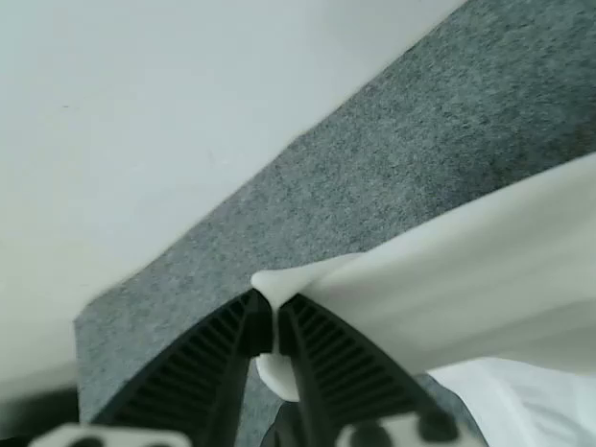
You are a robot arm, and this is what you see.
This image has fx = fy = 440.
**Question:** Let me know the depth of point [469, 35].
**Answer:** about 32.3 centimetres

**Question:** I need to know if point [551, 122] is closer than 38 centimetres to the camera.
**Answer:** yes

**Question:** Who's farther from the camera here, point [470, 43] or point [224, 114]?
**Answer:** point [224, 114]

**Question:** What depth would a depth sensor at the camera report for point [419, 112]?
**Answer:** about 33.0 centimetres

